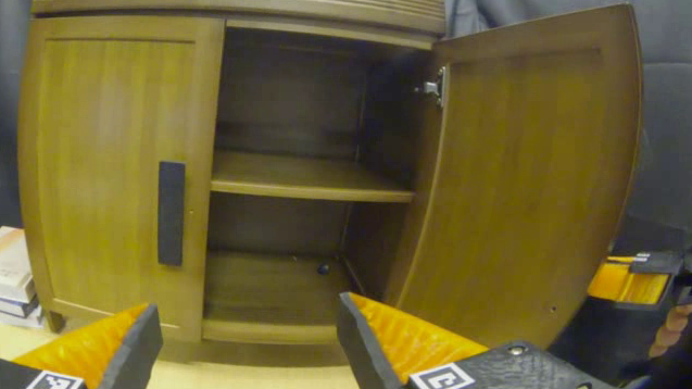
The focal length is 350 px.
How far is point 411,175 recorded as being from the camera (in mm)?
510

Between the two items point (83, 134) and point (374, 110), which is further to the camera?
point (374, 110)

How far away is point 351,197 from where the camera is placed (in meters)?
0.465

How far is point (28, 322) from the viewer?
1.389ft

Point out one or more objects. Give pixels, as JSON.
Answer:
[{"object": "shelf", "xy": [300, 177]}]

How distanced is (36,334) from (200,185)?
528 mm

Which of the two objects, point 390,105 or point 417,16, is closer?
point 417,16

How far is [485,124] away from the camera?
0.339 m

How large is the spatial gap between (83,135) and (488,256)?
1.663 feet

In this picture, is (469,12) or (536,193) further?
(469,12)

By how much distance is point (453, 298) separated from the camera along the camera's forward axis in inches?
14.68

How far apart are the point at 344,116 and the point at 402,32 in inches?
15.71

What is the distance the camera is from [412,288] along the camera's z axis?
18.54 inches

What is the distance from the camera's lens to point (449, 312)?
37.4 cm

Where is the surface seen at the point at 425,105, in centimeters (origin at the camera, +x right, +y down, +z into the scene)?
(11.5, -13.1, 46.1)

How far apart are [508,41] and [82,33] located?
50.6cm

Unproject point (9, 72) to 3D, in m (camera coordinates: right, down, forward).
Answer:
(-0.975, -0.374, 0.597)

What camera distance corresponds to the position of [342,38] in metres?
0.410
